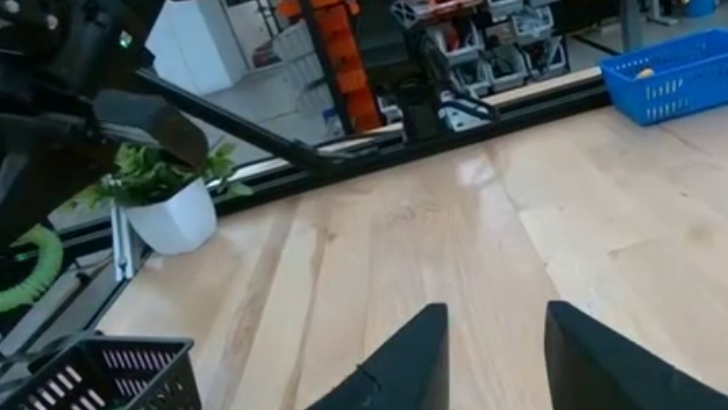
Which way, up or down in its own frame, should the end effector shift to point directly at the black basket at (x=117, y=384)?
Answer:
down
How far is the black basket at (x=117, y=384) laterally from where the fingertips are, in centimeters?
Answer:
left 24.7 centimeters
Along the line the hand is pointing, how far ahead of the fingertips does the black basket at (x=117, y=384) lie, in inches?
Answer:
about 8.8 inches
